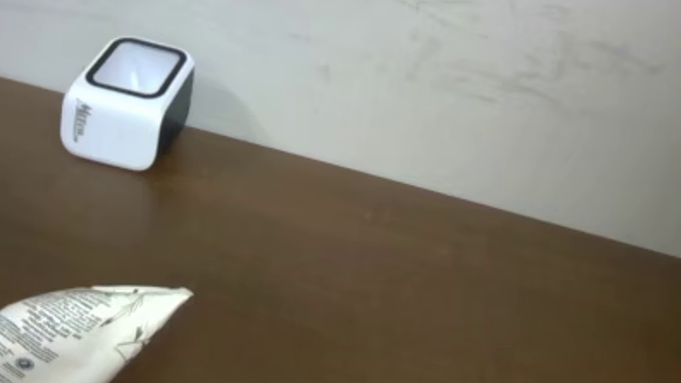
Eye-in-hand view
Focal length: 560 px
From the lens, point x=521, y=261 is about 54.3 centimeters away.
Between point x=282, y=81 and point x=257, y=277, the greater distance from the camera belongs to point x=282, y=81.
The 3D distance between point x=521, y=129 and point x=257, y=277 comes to 34.2 centimeters.
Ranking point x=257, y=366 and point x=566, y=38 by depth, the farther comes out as point x=566, y=38.
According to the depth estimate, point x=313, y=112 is 62.2 centimeters from the camera.
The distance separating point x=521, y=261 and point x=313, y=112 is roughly 27.0 centimeters.
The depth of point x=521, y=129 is 60.2 centimeters.
